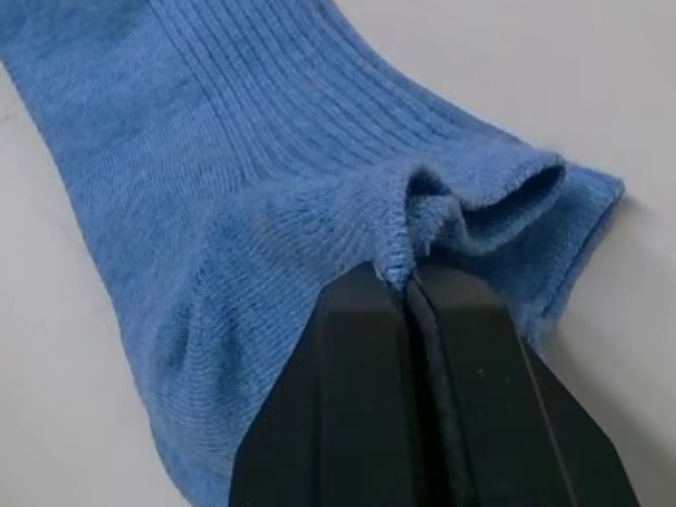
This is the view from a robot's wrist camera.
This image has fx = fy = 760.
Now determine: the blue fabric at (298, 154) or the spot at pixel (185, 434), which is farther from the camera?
Looks like the blue fabric at (298, 154).

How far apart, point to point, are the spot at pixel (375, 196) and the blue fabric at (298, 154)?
Close to 6.0 cm.

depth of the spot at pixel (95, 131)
I'd say 18.8 cm.

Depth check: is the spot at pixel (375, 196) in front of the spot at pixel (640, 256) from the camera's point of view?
yes

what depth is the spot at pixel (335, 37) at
Estimated at 17.6 cm.

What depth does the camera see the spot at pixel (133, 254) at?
It's about 16.5 cm away.

